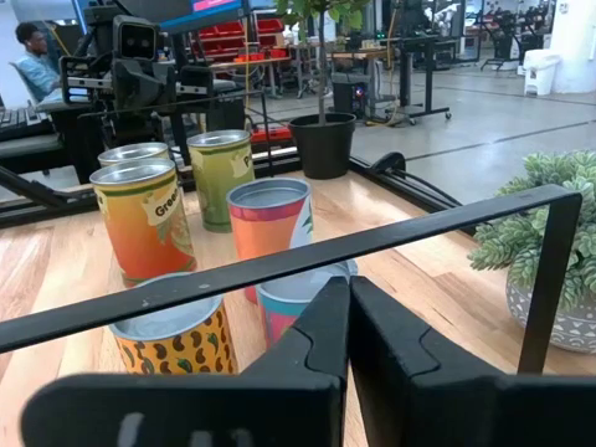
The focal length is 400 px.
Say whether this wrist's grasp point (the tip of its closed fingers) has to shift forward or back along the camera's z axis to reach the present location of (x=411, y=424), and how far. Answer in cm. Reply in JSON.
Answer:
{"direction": "back", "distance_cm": 5.3}

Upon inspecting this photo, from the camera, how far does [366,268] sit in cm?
41.0

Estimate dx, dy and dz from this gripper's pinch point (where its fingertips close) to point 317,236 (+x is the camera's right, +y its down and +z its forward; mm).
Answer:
(9, -3, 373)

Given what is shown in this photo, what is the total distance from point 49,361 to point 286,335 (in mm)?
322

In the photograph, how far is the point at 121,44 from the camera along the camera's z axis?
0.50 m

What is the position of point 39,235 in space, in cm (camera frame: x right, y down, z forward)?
(-37.1, 1.7, 57.7)

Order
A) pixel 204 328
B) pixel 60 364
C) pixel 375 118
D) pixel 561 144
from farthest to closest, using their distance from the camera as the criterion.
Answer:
1. pixel 375 118
2. pixel 561 144
3. pixel 60 364
4. pixel 204 328

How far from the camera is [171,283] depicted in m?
0.10

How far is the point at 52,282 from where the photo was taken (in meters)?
0.45

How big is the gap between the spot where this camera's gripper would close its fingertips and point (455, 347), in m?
0.05

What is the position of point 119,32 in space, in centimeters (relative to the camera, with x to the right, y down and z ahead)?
(-21.9, -23.5, 49.2)

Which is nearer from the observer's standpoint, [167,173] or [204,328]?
[204,328]

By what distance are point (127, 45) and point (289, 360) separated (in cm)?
55.3

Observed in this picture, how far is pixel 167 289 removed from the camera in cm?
10.2

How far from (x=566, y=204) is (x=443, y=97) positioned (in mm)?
4890

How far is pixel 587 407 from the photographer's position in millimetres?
31

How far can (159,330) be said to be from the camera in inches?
8.79

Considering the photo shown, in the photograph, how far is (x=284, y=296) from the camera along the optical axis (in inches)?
10.31

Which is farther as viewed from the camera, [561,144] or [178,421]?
[561,144]

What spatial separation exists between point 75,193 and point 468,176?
2.44 meters

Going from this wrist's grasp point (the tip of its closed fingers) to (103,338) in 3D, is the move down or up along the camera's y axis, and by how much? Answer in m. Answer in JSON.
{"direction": "down", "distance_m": 0.077}

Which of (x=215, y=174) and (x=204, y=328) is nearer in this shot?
(x=204, y=328)

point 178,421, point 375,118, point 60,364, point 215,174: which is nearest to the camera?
point 178,421

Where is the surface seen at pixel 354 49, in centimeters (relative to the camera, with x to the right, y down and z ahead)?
(47.9, -147.0, 329.9)

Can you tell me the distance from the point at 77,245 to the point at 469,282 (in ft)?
1.60

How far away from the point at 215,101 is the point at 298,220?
33.3cm

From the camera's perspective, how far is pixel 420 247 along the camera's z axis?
1.455ft
